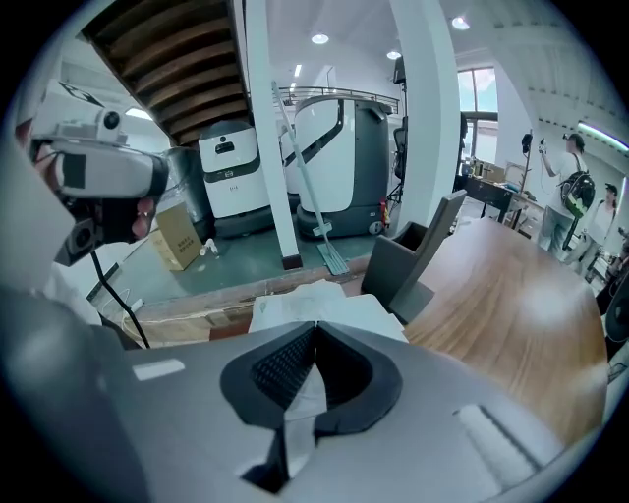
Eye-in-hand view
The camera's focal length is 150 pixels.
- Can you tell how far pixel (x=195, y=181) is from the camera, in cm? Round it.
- 113 cm
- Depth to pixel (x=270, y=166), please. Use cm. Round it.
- 61 cm
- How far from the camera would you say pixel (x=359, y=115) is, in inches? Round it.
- 29 in
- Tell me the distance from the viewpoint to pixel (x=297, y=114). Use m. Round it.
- 0.79 m
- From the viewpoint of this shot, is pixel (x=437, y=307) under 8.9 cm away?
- No
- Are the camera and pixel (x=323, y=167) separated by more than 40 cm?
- Yes
